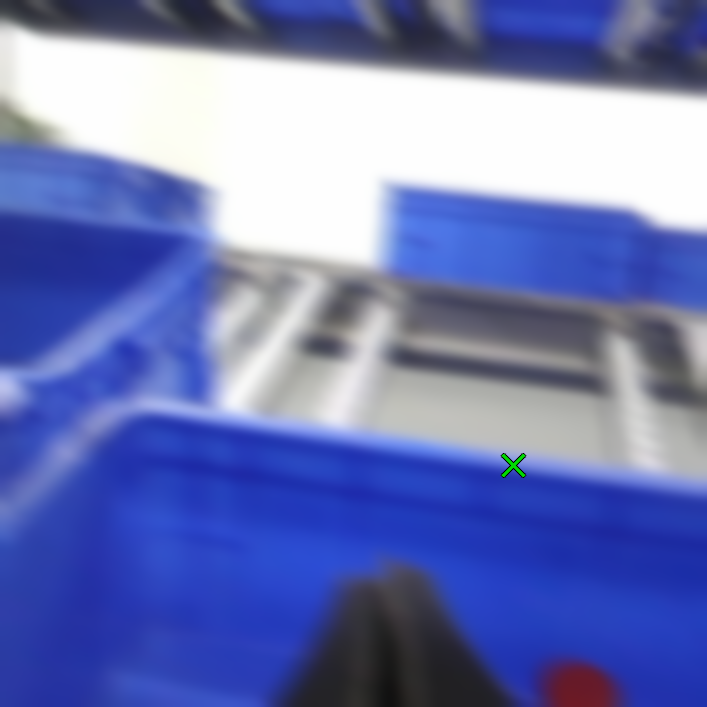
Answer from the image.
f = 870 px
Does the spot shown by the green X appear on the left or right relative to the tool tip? right
